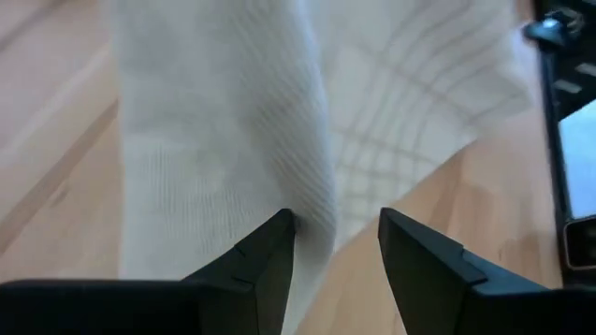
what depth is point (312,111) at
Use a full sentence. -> The estimated depth of point (312,111) from the camera is 0.147 meters.
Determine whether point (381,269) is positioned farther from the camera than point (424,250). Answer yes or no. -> Yes
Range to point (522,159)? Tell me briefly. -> The image puts point (522,159) at a depth of 0.308 meters.
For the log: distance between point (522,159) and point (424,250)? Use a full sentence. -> The direct distance between point (522,159) and point (424,250) works out to 0.312 meters.
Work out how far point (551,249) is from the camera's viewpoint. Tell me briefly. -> Point (551,249) is at a depth of 0.265 meters.
